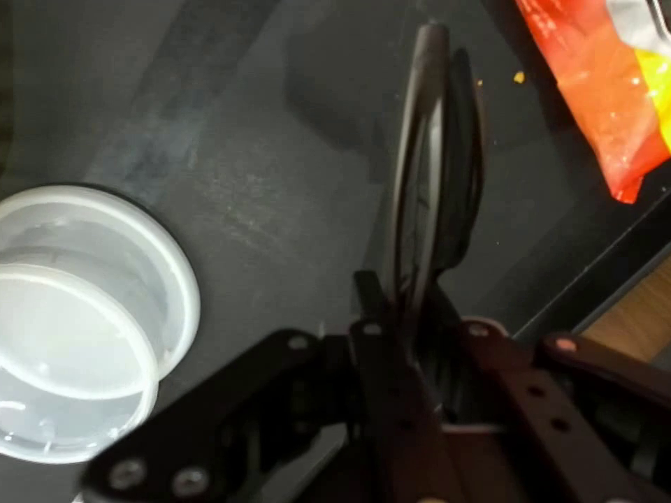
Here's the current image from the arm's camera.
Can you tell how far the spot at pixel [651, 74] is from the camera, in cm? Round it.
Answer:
Approx. 18 cm.
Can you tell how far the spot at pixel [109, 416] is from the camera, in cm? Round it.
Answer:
Approx. 28 cm.
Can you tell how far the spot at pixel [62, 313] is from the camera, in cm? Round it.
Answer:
Approx. 26 cm.
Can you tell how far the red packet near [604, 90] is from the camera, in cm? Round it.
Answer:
Approx. 19 cm.
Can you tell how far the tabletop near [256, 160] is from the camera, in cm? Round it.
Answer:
Approx. 24 cm.
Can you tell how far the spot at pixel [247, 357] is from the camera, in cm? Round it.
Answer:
Approx. 11 cm.
